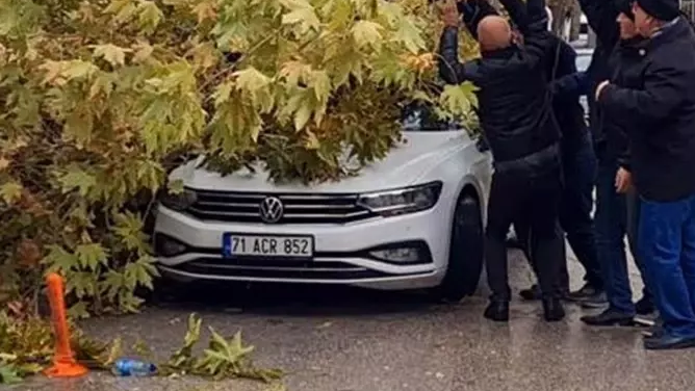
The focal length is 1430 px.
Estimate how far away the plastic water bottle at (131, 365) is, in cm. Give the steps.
Edges: (112, 366), (156, 366)
Actual size ≈ 23.4 cm
Apparent size = 156 - 112 = 44 px
Distance = focal length · actual size / apparent size = 1430 · 23.4 / 44 = 760.5 cm
